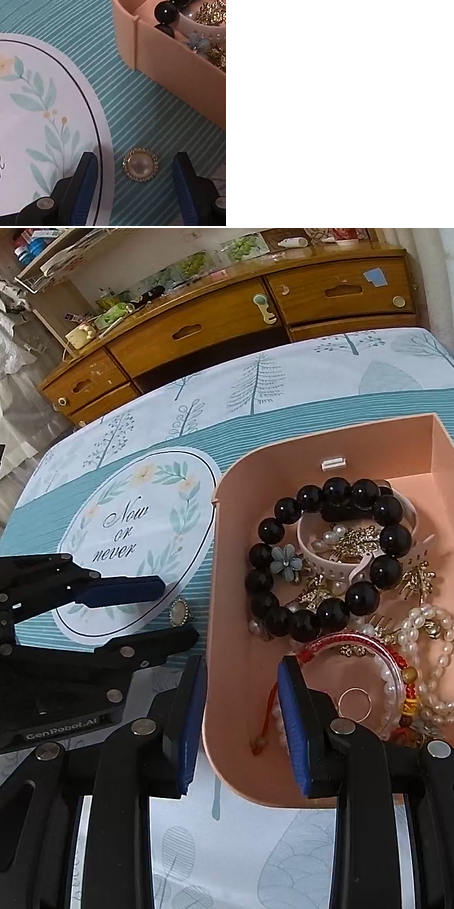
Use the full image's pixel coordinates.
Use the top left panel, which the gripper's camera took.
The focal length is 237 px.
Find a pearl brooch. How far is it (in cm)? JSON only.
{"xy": [141, 168], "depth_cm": 12.7}
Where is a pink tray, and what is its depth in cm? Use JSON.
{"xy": [162, 67], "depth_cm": 13.1}
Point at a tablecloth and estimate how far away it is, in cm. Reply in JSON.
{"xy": [50, 13], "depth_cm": 17.5}
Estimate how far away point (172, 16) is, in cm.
13.9
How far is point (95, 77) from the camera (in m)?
0.15
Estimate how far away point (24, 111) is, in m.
0.14
